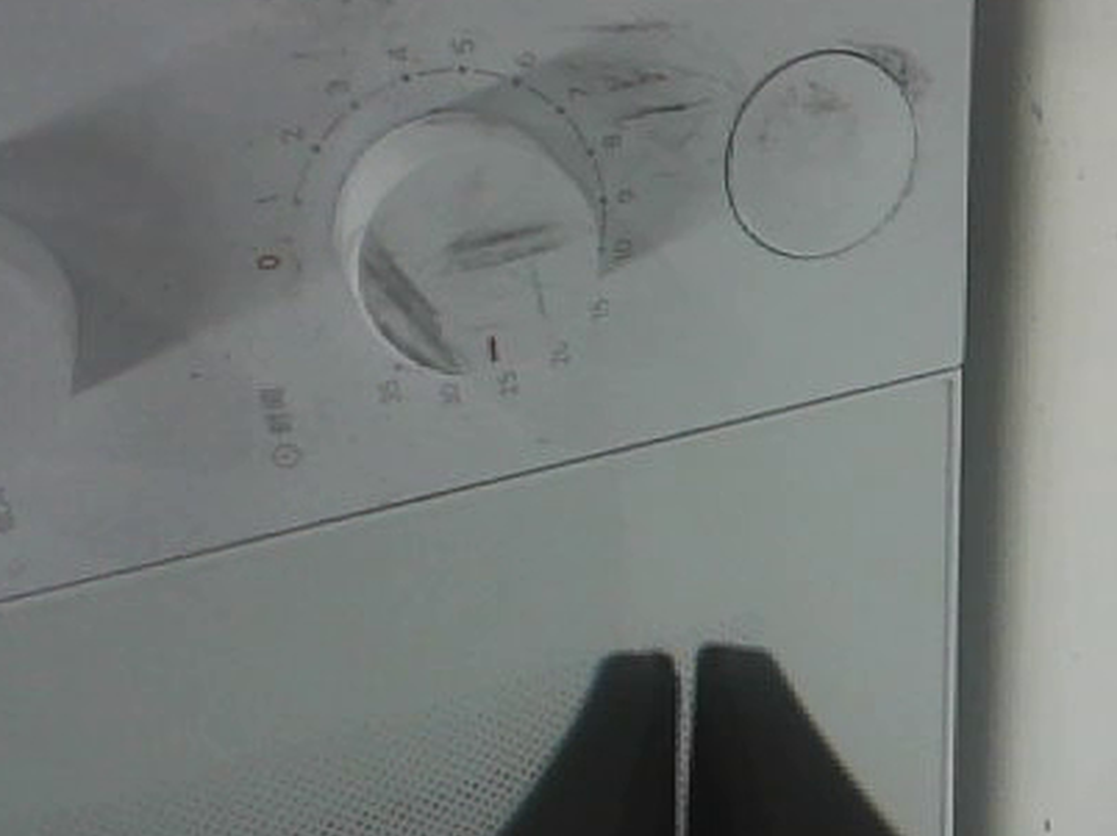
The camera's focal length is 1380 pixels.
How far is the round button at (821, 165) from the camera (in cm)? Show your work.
Physical size ≈ 3.5 cm
Endpoints: (821, 54), (821, 256)
Apparent size = 256 − 54 = 202 px
Depth = focal length × physical size ÷ apparent size = 1380 × 3.5 ÷ 202 = 23.9 cm
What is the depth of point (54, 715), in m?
0.224
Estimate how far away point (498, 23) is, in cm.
20.6
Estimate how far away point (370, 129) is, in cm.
20.5
